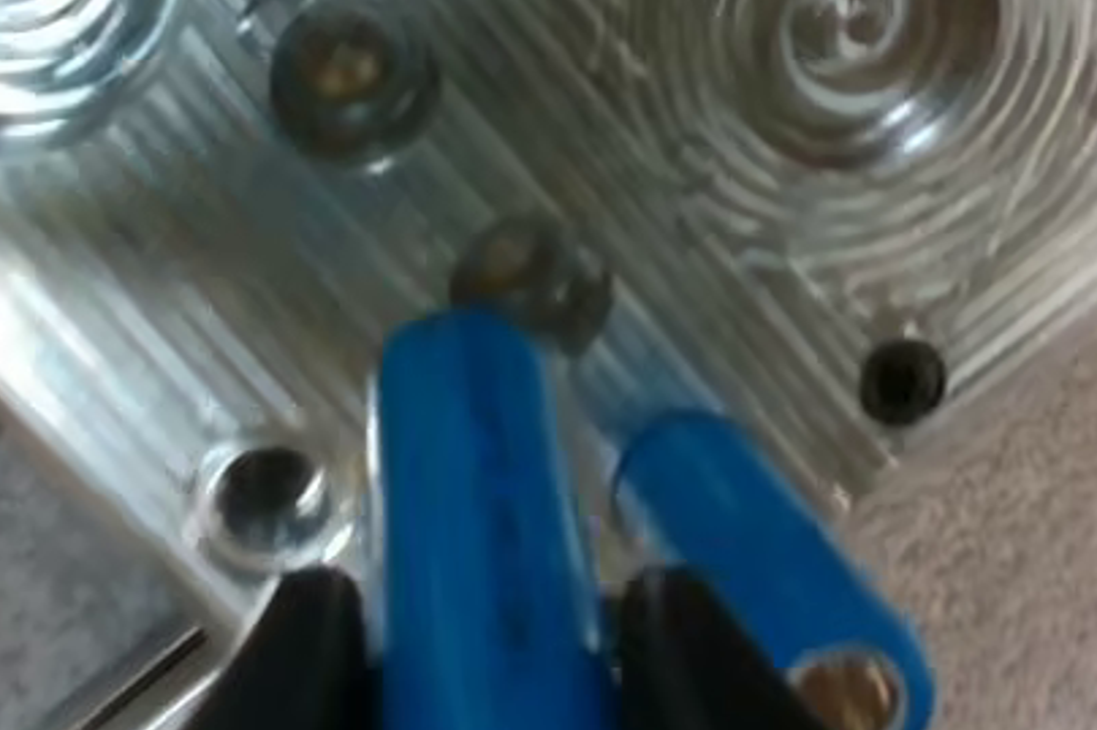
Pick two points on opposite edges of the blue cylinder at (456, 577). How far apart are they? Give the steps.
True size: about 1.4 cm
Edges: (382, 579), (591, 575)
Apparent size = sqrt((591 - 382)^2 + (579 - 575)^2) = 209 px
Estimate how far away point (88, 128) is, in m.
0.173
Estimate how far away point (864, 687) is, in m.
0.146
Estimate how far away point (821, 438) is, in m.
0.191
